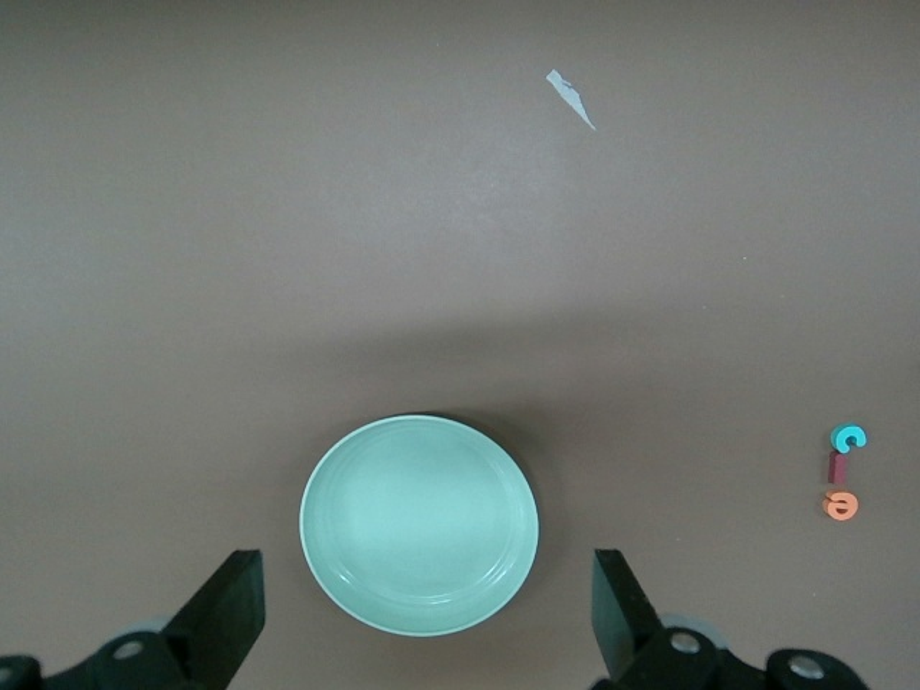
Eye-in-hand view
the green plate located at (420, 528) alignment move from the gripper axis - left 0.028 m / down 0.116 m
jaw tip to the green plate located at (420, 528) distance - 0.326 m
